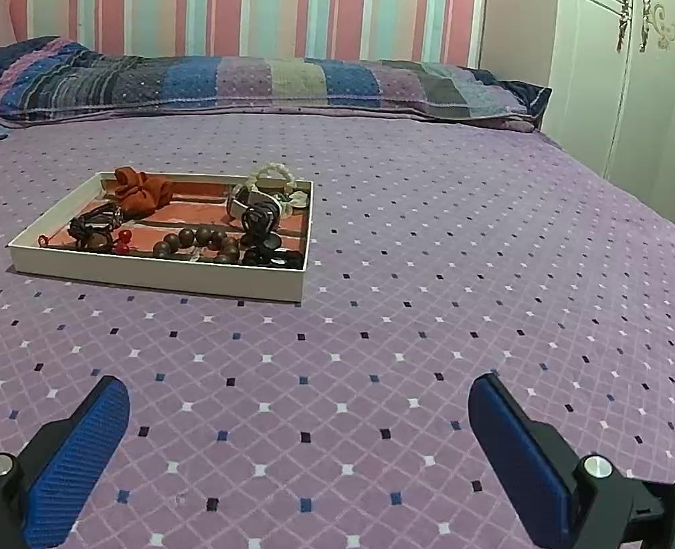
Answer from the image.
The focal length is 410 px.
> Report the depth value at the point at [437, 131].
1105 mm.
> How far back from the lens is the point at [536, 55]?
1275 mm.
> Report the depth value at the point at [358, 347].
335 mm.
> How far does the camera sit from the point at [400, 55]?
1687 mm.
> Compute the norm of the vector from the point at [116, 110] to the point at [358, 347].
1101 mm.
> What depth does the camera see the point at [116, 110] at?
1027 mm.
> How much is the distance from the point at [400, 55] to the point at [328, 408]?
1802 mm.
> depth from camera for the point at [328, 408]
277 mm.
